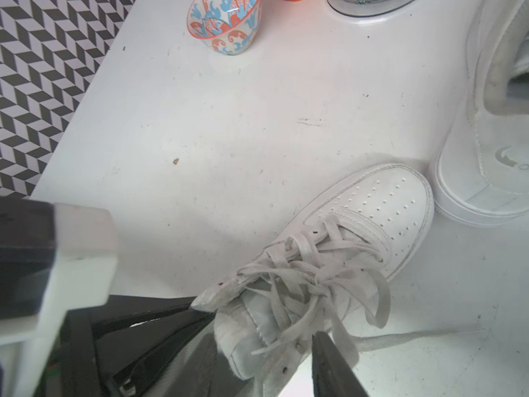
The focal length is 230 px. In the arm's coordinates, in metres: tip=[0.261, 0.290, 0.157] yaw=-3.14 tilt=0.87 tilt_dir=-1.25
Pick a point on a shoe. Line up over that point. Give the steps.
Shoe: at (494, 172)
Where the gripper would land: (270, 331)
Error right in the image ≈ 0.132 m
Error up in the image ≈ 0.084 m
Image right, in the arm's axes = (cos(yaw), sin(yaw)) = (cos(-3.14), sin(-3.14)) = (-1.000, -0.002)
Image up, in the arm's axes = (-sin(yaw), cos(yaw)) = (0.002, -1.000)
Move = error right * image right + error up * image up = 0.132 * (-1.000, -0.002) + 0.084 * (0.002, -1.000) = (-0.132, -0.084) m
Target = tip + move = (0.261, 0.290) + (-0.132, -0.084) = (0.129, 0.206) m
Length of the move = sqrt((-0.132)^2 + (-0.084)^2) = 0.156 m
Lined up before moving (within 0.02 m)? 0.156 >= 0.02, so no
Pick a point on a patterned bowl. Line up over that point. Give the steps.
Patterned bowl: at (222, 21)
Where the gripper would land: (270, 331)
Error right in the image ≈ -0.087 m
Error up in the image ≈ 0.397 m
Image right, in the arm's axes = (cos(yaw), sin(yaw)) = (cos(-3.14), sin(-3.14)) = (-1.000, -0.002)
Image up, in the arm's axes = (-sin(yaw), cos(yaw)) = (0.002, -1.000)
Move = error right * image right + error up * image up = -0.087 * (-1.000, -0.002) + 0.397 * (0.002, -1.000) = (0.088, -0.397) m
Target = tip + move = (0.261, 0.290) + (0.088, -0.397) = (0.349, -0.107) m
Length of the move = sqrt(0.088^2 + (-0.397)^2) = 0.407 m
Lined up before moving (within 0.02 m)? 0.407 >= 0.02, so no
